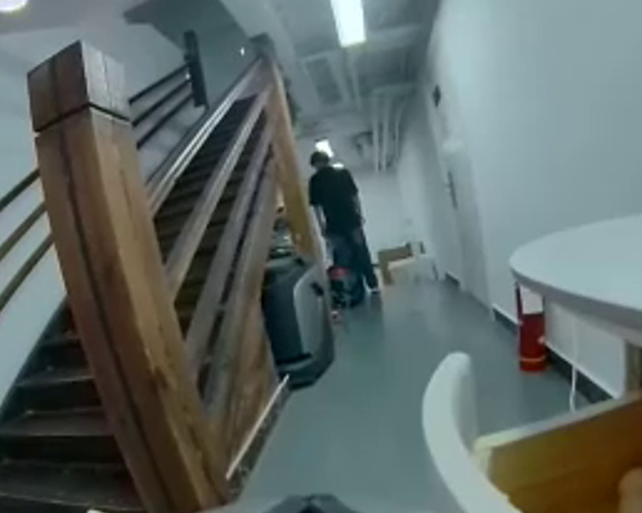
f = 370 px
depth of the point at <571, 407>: 1.07m.
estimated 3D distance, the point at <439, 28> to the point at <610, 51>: 1.82m.
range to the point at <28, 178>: 1.95m.
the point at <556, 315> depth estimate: 1.42m.
